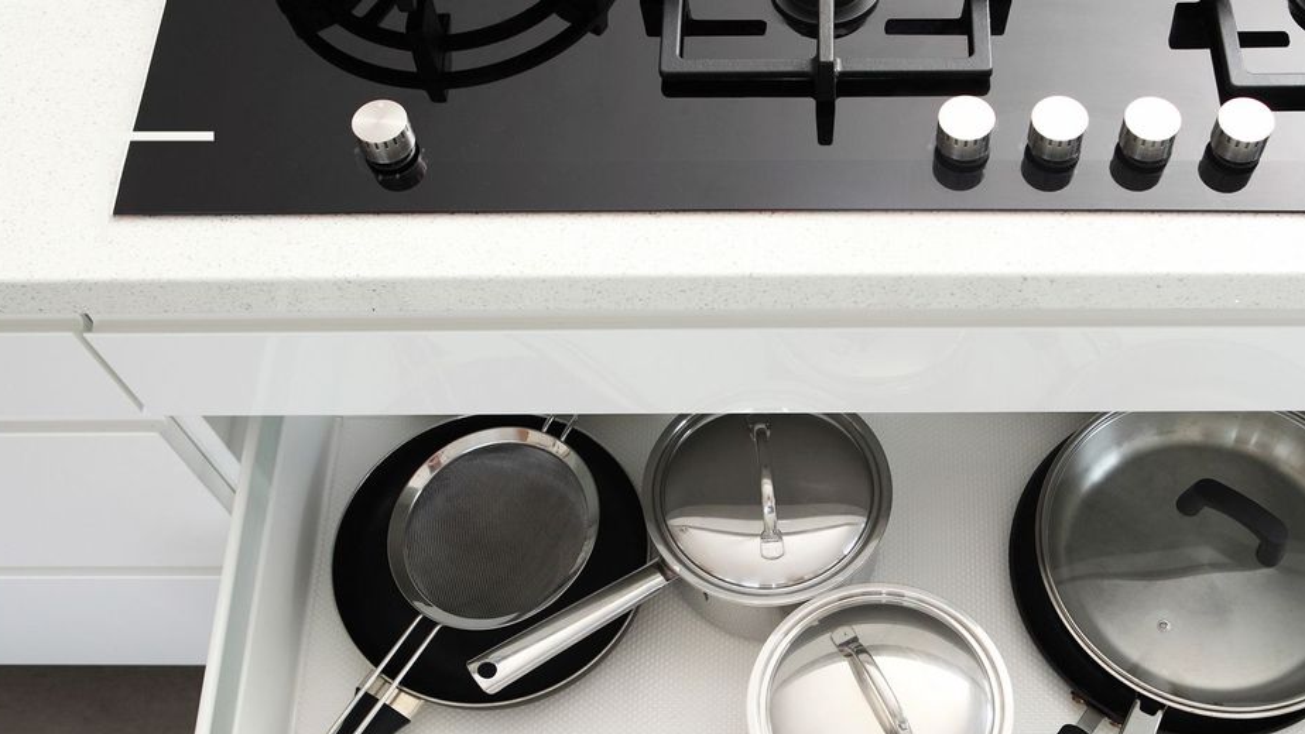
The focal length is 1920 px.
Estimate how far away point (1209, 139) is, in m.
1.009
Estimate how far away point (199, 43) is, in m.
1.030
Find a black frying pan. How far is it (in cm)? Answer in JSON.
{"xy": [449, 644], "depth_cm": 121.1}
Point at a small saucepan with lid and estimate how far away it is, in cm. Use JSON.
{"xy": [850, 729], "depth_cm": 116.2}
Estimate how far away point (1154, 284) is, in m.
0.980
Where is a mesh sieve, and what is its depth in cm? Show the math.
Position in the image: (496, 534)
Edges: (408, 597), (579, 476)
Size in the image = √((579 - 408)² + (597 - 476)²) = 209 px
Actual size ≈ 13.4 cm
Depth = focal length · actual size / size in the image = 1920 · 13.4 / 209 = 123.1 cm
